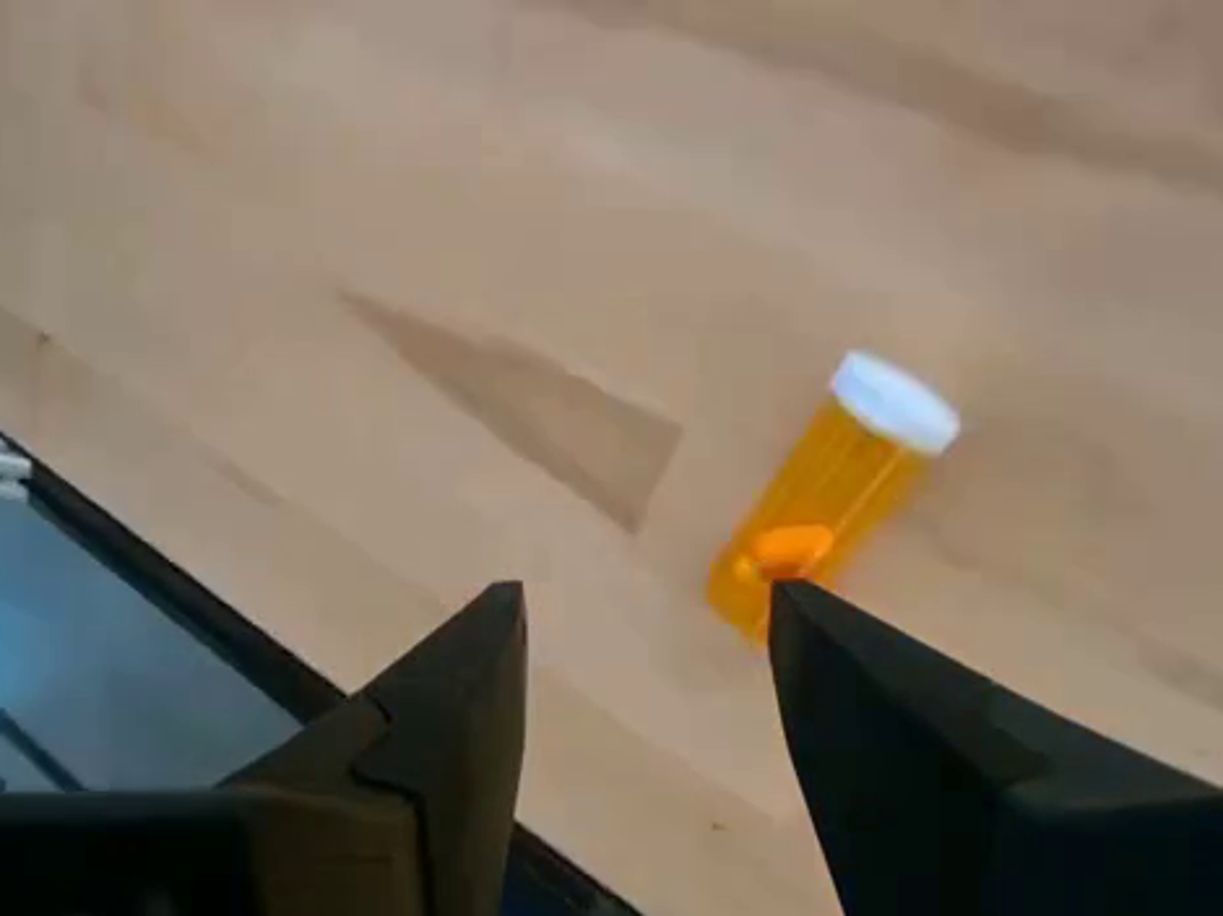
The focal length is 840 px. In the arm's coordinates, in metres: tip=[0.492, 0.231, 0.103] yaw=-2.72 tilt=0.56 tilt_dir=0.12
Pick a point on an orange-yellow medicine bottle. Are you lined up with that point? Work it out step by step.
Orange-yellow medicine bottle: at (886, 425)
Going straight down, the gripper lands at: (826, 493)
Error right in the picture ≈ 0.011 m
Error up in the picture ≈ 0.016 m
Picture right, in the arm's axes = (cos(yaw), sin(yaw)) = (cos(-2.72), sin(-2.72)) = (-0.912, -0.409)
Picture up, in the arm's axes = (-sin(yaw), cos(yaw)) = (0.409, -0.912)
Move = error right × picture right + error up × picture up = 0.011 × (-0.912, -0.409) + 0.016 × (0.409, -0.912) = (-0.003, -0.019) m
Target = tip + move = (0.492, 0.231) + (-0.003, -0.019) = (0.489, 0.212) m
Distance to move = √((-0.003)² + (-0.019)²) = 0.019 m
Lined up (within 0.02 m)? 0.019 < 0.02, so yes
